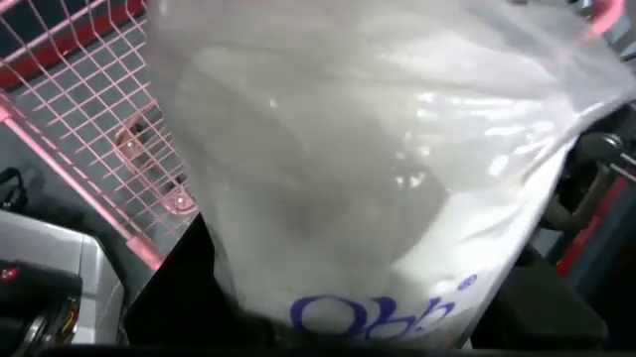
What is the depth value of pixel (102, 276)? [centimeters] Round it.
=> 80 cm
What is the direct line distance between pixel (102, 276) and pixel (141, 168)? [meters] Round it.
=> 0.29 m
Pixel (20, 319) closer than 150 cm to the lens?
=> yes
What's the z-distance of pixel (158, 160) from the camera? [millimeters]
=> 928 mm
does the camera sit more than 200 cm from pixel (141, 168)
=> no
